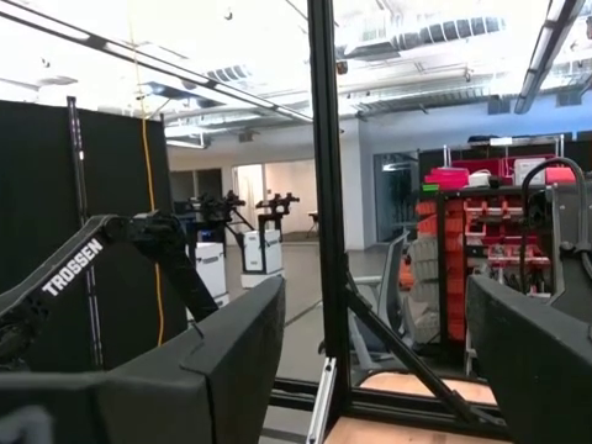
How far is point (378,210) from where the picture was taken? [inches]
It's about 194.5 in away.
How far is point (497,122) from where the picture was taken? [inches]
It's about 170.2 in away.
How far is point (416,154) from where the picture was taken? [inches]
It's about 186.9 in away.
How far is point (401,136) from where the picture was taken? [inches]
It's about 190.3 in away.
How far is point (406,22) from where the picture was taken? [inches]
It's about 133.6 in away.
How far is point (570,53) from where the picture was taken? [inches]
It's about 138.0 in away.
